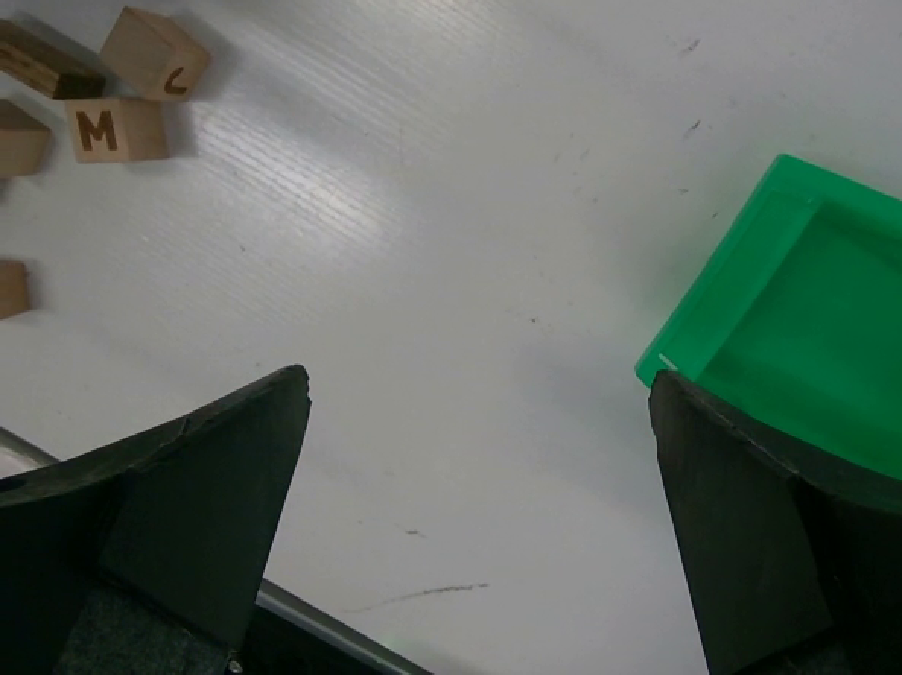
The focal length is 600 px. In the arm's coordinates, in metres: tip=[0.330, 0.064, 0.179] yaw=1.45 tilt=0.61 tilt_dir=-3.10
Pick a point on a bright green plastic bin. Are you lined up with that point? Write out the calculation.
Bright green plastic bin: at (826, 318)
Going straight down, the gripper lands at: (528, 256)
Offset right in the image: about 0.151 m
Offset up in the image: about -0.028 m
Image right, in the arm's axes = (cos(yaw), sin(yaw)) = (cos(1.45), sin(1.45)) = (0.121, 0.993)
Image up, in the arm's axes = (-sin(yaw), cos(yaw)) = (-0.993, 0.121)
Move = offset right * image right + offset up * image up = 0.151 * (0.121, 0.993) + (-0.028) * (-0.993, 0.121) = (0.046, 0.147) m
Target = tip + move = (0.330, 0.064) + (0.046, 0.147) = (0.376, 0.211) m
Length of the move = sqrt(0.046^2 + 0.147^2) = 0.154 m
Lined up (within 0.02 m)? 0.154 >= 0.02, so no
